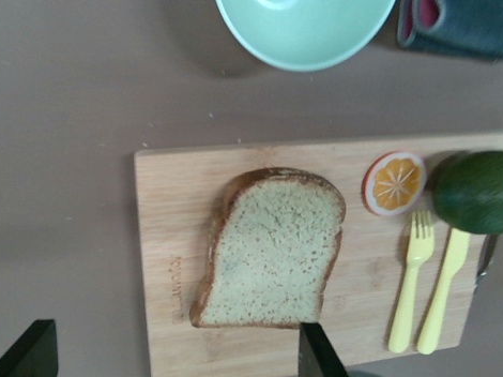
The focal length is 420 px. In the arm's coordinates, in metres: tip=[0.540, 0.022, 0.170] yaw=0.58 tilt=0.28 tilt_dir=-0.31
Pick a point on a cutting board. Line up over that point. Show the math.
Cutting board: pixel (179, 182)
Going straight down, the gripper lands at: (153, 191)
Gap right in the picture ≈ 0.020 m
Gap up in the picture ≈ 0.006 m
Picture right, in the arm's axes = (cos(yaw), sin(yaw)) = (cos(0.58), sin(0.58)) = (0.836, 0.548)
Picture up, in the arm's axes = (-sin(yaw), cos(yaw)) = (-0.548, 0.836)
Move = gap right * picture right + gap up * picture up = 0.020 * (0.836, 0.548) + 0.006 * (-0.548, 0.836) = (0.013, 0.016) m
Goal = tip + move = (0.540, 0.022) + (0.013, 0.016) = (0.553, 0.038) m
Length of the move = sqrt(0.013^2 + 0.016^2) = 0.021 m
Lined up before the move (within 0.02 m)? 0.021 >= 0.02, so no
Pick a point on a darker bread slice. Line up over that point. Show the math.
Darker bread slice: pixel (276, 230)
Going straight down, the gripper lands at: (153, 191)
Gap right in the picture ≈ 0.094 m
Gap up in the picture ≈ -0.035 m
Picture right, in the arm's axes = (cos(yaw), sin(yaw)) = (cos(0.58), sin(0.58)) = (0.836, 0.548)
Picture up, in the arm's axes = (-sin(yaw), cos(yaw)) = (-0.548, 0.836)
Move = gap right * picture right + gap up * picture up = 0.094 * (0.836, 0.548) + (-0.035) * (-0.548, 0.836) = (0.098, 0.022) m
Goal = tip + move = (0.540, 0.022) + (0.098, 0.022) = (0.638, 0.044) m
Length of the move = sqrt(0.098^2 + 0.022^2) = 0.100 m
Lined up before the move (within 0.02 m)? 0.100 >= 0.02, so no
